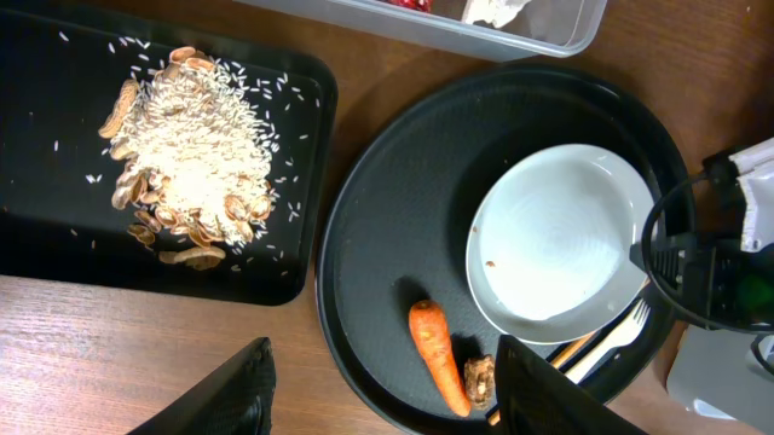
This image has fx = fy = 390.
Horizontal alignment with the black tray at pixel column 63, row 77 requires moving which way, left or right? left
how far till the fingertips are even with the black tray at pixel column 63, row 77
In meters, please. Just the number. 0.226
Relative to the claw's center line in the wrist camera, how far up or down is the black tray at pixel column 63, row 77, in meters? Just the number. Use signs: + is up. 0.040
